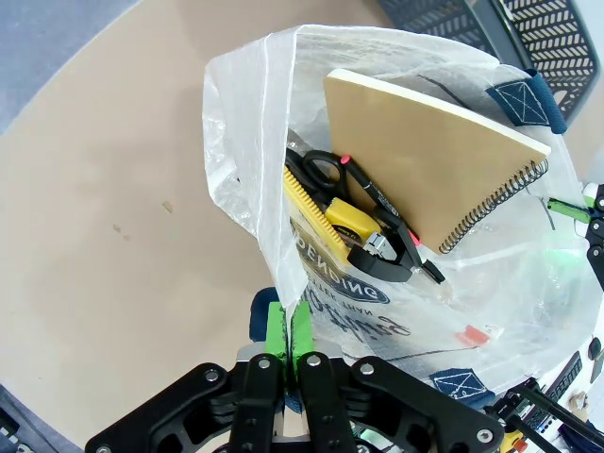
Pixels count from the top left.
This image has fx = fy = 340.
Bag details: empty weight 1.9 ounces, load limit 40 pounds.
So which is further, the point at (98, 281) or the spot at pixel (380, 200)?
The point at (98, 281)
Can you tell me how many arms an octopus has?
An octopus has eight arms.
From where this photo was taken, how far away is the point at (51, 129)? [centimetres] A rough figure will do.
27 cm
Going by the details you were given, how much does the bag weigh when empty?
The bag weighs 1.9 ounces when empty.
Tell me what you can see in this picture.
A robot gripper with green fingertips holds the edge of a whitish bag containing a spiral notebook, scissors and other stationery, above a light tan surface.
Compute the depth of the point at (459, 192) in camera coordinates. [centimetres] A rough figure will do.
21 cm
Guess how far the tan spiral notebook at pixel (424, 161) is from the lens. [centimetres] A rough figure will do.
21 cm
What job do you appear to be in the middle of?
I seem to be holding a bag by its edge while stationery is packed into or taken out of it.
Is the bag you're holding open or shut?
It's open.
